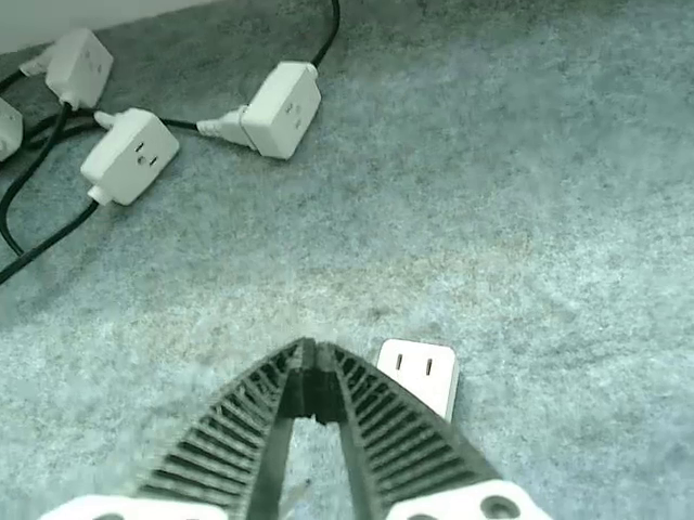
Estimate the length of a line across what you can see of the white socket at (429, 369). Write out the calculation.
Real span: about 3.4 cm
Edges: (390, 339), (455, 389)
Span in pixels = sqrt((455 - 390)^2 + (389 - 339)^2) = 82 px
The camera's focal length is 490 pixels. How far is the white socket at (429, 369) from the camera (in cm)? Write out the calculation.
Distance from the camera = focal length * real span / span in pixels = 490 * 3.4 / 82 = 20.3 cm
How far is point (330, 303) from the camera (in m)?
0.245
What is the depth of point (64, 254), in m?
0.297
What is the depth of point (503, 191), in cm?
25.5
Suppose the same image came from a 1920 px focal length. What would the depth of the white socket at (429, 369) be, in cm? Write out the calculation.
Distance from the camera = focal length * real span / span in pixels = 1920 * 3.4 / 82 = 79.6 cm
